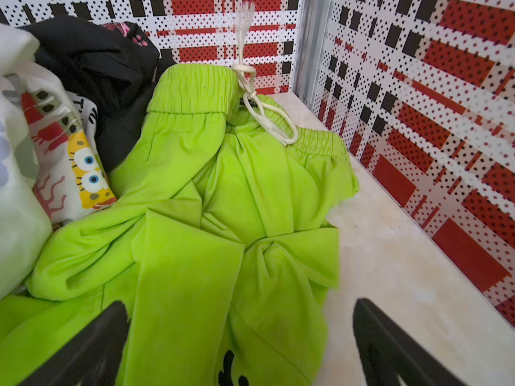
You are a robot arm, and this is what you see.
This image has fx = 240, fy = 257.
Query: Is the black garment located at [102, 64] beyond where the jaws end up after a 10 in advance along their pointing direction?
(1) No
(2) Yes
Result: (1)
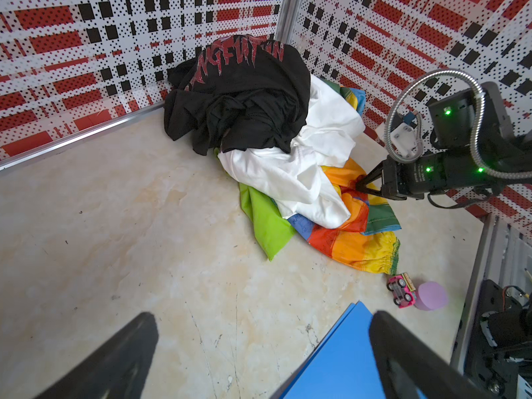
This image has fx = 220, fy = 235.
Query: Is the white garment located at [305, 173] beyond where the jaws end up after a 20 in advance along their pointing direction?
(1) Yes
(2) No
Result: (2)
